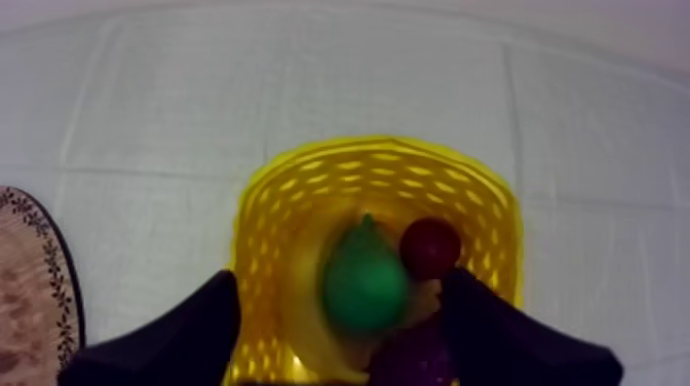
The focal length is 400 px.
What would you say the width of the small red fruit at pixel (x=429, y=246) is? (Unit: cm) 4.6 cm
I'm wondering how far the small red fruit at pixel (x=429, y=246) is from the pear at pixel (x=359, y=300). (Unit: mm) 65 mm
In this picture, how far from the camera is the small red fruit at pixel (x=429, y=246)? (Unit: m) 0.288 m
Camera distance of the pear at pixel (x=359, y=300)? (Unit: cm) 26.9 cm
